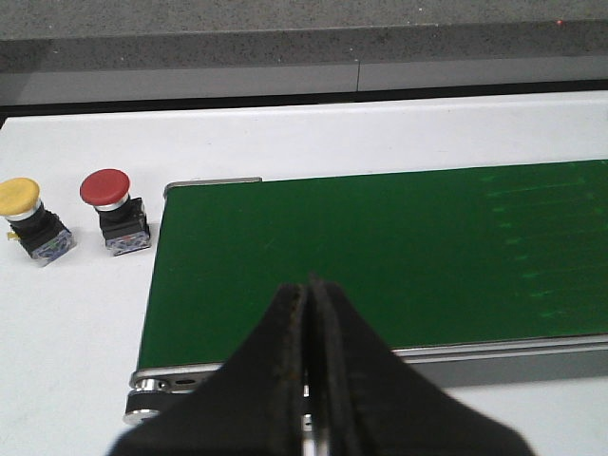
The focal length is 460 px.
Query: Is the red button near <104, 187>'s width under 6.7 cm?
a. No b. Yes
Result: b. Yes
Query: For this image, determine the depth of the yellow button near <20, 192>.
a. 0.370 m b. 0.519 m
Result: a. 0.370 m
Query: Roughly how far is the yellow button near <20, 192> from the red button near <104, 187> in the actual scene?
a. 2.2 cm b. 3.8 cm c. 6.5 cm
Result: c. 6.5 cm
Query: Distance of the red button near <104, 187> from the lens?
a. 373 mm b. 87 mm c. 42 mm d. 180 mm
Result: a. 373 mm
